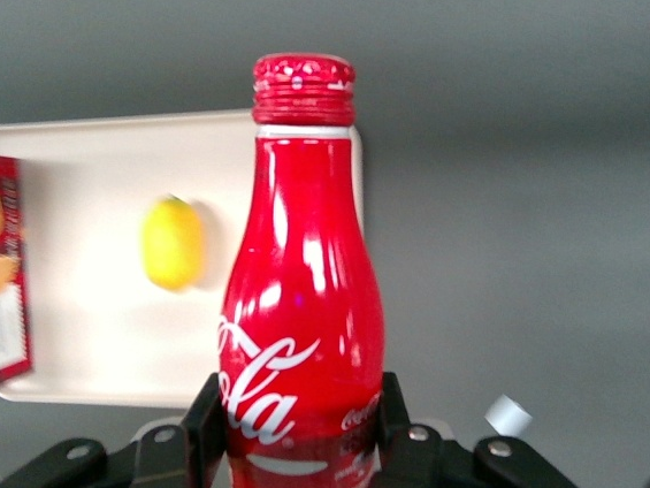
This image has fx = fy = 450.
Please report the distance between the lens and point (415, 250). A rough figure will do. Write numbers in words.
Three hundred eighty-nine millimetres
Estimate how far from the lens point (299, 94) is. A rough figure will do. Write numbers in words.
One hundred four millimetres
Estimate how far point (415, 250) lies from point (290, 327) in the physical scene. A rough figure will do. Write numbers in words.
Two hundred ninety-six millimetres
Camera-to-point (290, 327) range? A rough figure will do. Write numbers in words.
One hundred seven millimetres
Which object lies further away from the lens, point (451, 448) or point (242, 12)?
Point (242, 12)
